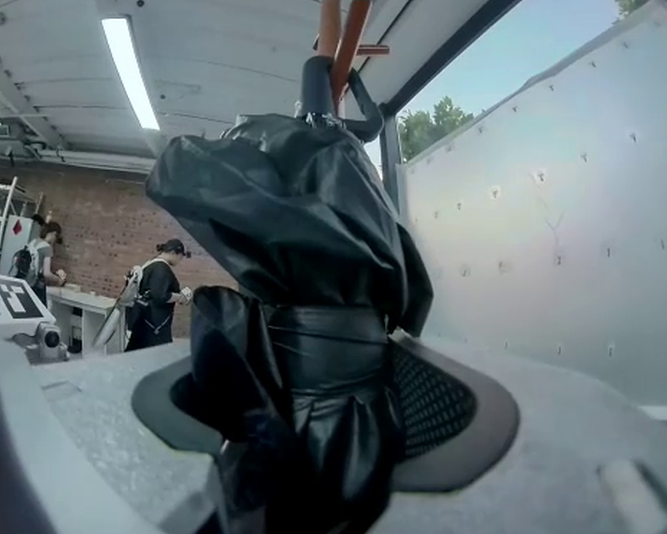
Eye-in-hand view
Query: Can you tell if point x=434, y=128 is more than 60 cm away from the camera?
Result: Yep.
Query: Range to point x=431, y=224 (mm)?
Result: 1118 mm.
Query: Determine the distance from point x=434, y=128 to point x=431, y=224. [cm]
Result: Around 58.3 cm, point to point.
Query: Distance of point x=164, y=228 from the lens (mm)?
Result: Estimated at 2114 mm.
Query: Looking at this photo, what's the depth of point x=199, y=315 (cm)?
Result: Maybe 6.6 cm.
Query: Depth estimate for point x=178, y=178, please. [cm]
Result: The depth is 6.9 cm.
